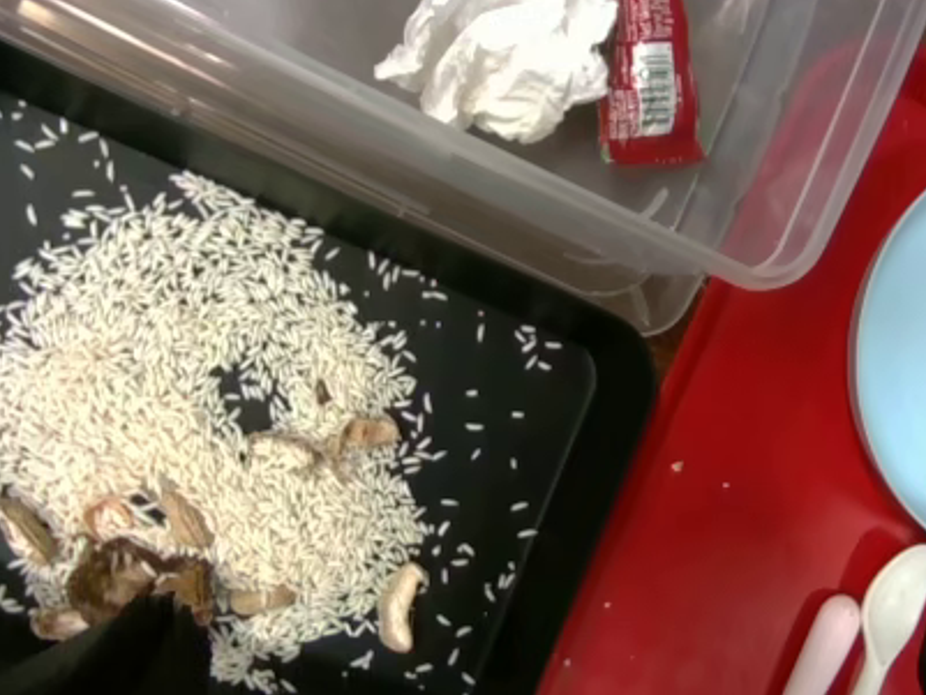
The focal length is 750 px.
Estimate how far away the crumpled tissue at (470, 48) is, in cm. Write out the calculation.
Real size ≈ 7.2 cm
Opposite edges: (391, 48), (599, 48)
Size in the image = 599 − 391 = 208 px
Depth = focal length × real size ÷ size in the image = 750 × 7.2 ÷ 208 = 26.0 cm
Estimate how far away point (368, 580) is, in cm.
28.2
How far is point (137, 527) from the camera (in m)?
0.258
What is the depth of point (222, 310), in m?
0.266
